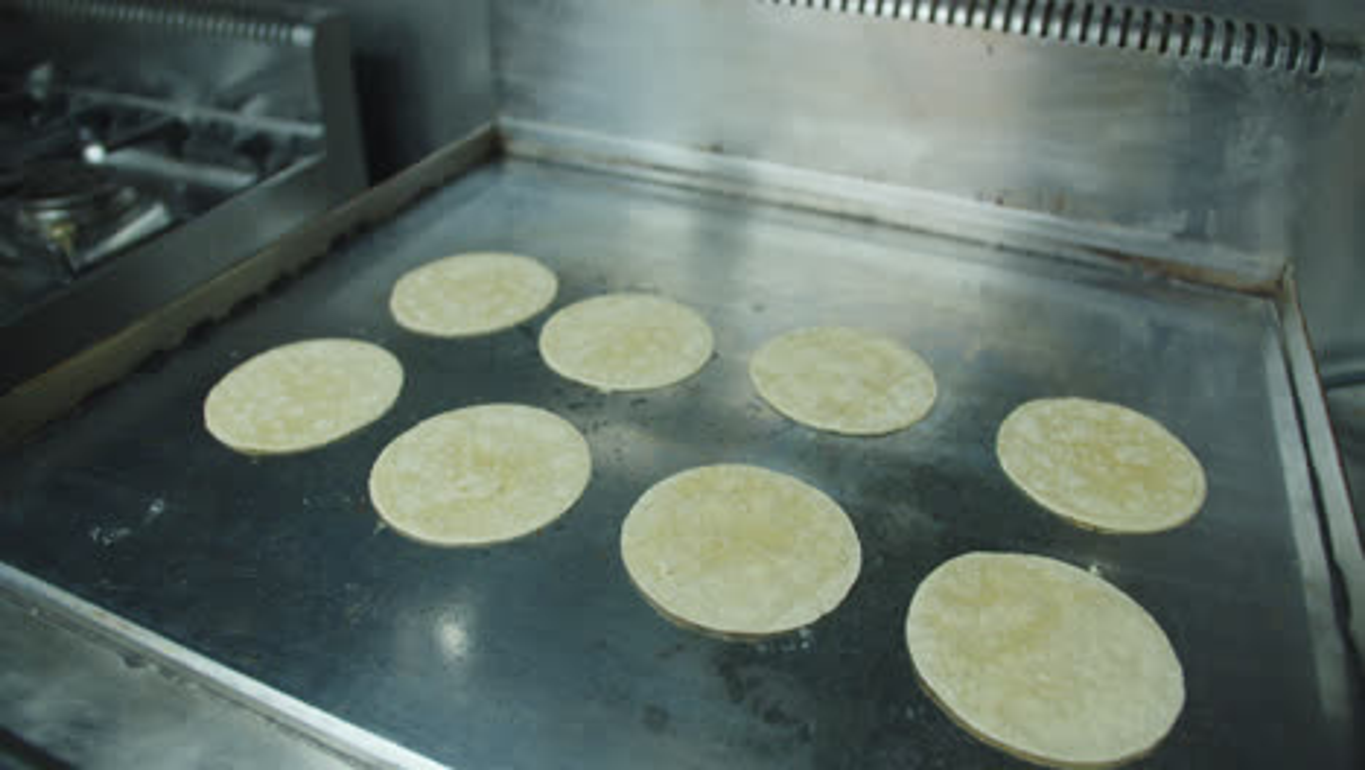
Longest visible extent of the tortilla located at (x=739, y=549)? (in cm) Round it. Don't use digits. fourteen centimetres
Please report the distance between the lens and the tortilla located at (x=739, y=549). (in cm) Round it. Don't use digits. sixty-nine centimetres
